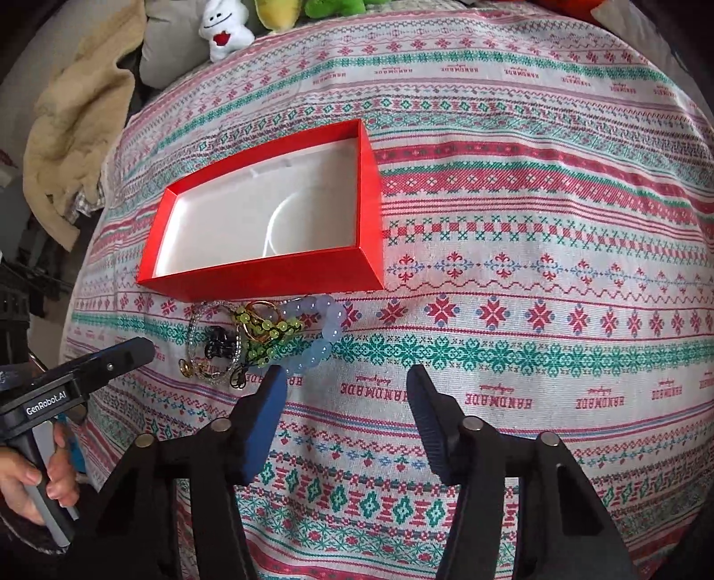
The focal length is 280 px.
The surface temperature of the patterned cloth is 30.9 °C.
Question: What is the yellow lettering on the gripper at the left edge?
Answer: The lettering on that gripper is white, not yellow, and it reads GenRobot.AI.

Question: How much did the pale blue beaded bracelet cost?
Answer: I can't tell what the bracelet cost from the photo.

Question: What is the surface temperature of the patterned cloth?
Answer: 30.9 °C

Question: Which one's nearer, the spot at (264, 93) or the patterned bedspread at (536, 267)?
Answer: patterned bedspread at (536, 267)

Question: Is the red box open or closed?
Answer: Open

